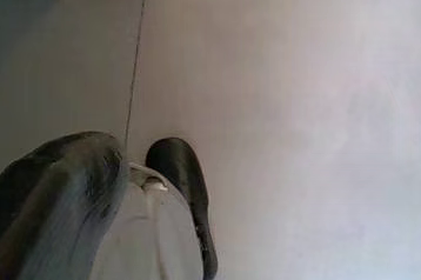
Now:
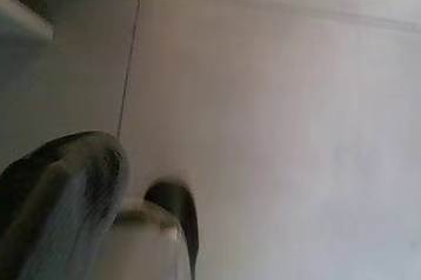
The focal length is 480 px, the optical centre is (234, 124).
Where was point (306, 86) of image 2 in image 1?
[321, 39]
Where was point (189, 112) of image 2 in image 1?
[203, 66]
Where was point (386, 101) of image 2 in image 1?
[402, 54]
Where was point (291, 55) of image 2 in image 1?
[305, 8]
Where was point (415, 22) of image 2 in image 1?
out of view
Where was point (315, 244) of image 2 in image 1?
[330, 198]
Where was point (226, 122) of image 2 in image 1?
[240, 77]
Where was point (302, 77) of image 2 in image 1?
[317, 30]
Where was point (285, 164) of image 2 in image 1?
[299, 118]
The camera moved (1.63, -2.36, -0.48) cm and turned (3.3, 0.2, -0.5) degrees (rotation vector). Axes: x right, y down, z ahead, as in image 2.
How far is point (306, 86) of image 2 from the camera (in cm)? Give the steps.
Match in image 1: (321, 39)
Lens distortion: small
With the camera's turn undone = (321, 39) rotated by (-3.3, -0.2, 0.5) degrees = (319, 68)
Disparity in y = 68 - 86 = -18 px
Pixels from centre = 68 - 124 = -56 px
Depth = (focal length · move down - pixels from centre · move ahead) / disparity = (480 · (-2.36) - (-56) · (-0.48)) / (-18) = (-1132.8 - 26.88) / (-18) = -1159.68 / (-18) = 64.4 cm
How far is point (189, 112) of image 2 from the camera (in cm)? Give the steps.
Match in image 1: (203, 66)
Lens distortion: small
With the camera's turn undone = (203, 66) rotated by (-3.3, -0.2, 0.5) degrees = (202, 94)
Disparity in y = 94 - 112 = -18 px
Pixels from centre = 94 - 124 = -30 px
Depth = (focal length · move down - pixels from centre · move ahead) / disparity = (480 · (-2.36) - (-30) · (-0.48)) / (-18) = (-1132.8 - 14.4) / (-18) = -1147.2 / (-18) = 63.7 cm
